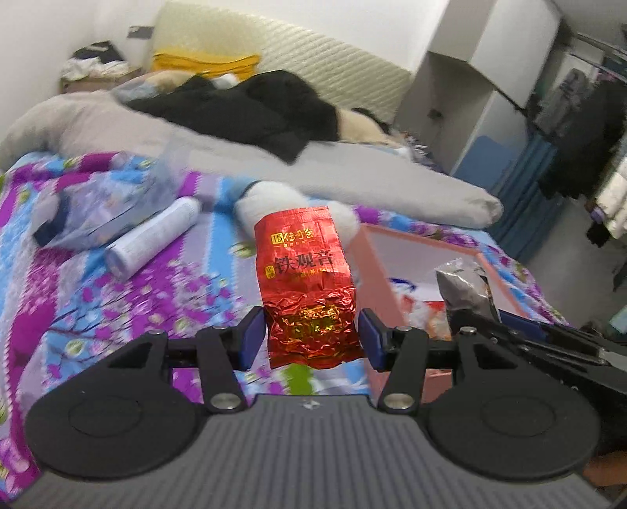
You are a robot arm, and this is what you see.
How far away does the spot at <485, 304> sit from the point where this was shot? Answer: About 0.16 metres.
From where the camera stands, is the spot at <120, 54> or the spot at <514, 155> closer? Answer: the spot at <120, 54>
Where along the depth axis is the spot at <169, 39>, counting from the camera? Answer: Approximately 1.31 metres.
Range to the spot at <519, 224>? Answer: Somewhere near 2.11 metres.
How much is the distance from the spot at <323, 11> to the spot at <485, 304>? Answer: Straight line: 2.08 metres.
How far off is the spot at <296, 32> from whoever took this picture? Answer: Close to 1.51 metres.
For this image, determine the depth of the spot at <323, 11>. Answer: Around 1.49 metres.
